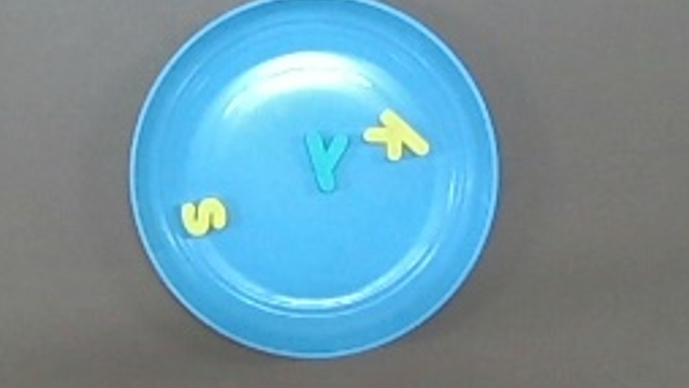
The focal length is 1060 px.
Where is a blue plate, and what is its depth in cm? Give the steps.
Pixel: (316, 161)
Edge pixels: (131, 175), (497, 175)
Apparent size = 497 - 131 = 366 px
Actual size ~ 19.7 cm
Distance from the camera = focal length * actual size / apparent size = 1060 * 19.7 / 366 = 57.1 cm
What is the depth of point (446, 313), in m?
0.596
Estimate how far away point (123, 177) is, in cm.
58.8
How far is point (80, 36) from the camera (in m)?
0.581
